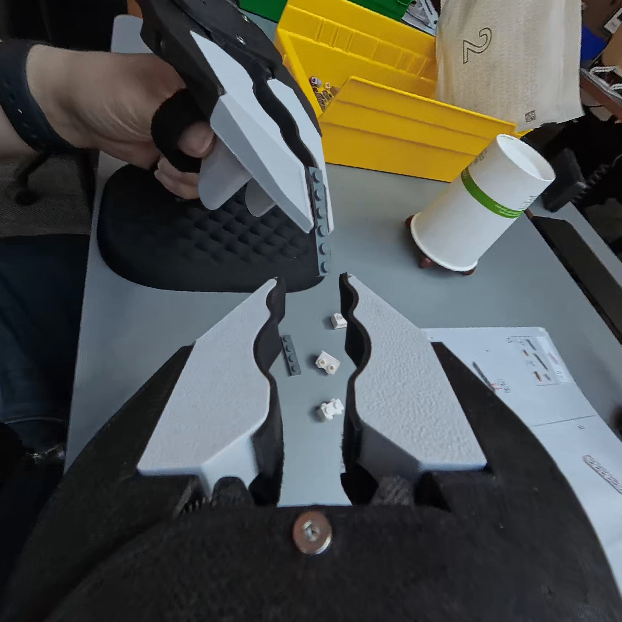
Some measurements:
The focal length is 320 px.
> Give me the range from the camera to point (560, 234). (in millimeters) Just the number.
516
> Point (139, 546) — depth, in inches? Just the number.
2.0
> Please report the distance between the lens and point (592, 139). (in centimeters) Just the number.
150.2
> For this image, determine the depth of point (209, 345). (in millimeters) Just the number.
95
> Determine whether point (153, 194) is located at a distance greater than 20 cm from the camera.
yes
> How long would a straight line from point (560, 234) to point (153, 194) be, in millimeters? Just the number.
592
